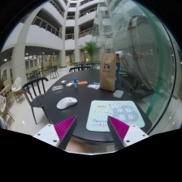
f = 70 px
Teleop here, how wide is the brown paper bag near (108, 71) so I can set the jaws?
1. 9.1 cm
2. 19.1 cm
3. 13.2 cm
3

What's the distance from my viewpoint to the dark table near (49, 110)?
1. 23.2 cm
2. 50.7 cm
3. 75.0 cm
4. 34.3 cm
4

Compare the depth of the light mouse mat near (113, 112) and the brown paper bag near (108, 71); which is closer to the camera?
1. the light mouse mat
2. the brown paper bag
1

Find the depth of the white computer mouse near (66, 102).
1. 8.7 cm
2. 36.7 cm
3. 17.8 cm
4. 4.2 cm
2

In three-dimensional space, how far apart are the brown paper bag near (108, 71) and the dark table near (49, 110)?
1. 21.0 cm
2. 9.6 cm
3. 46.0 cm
3

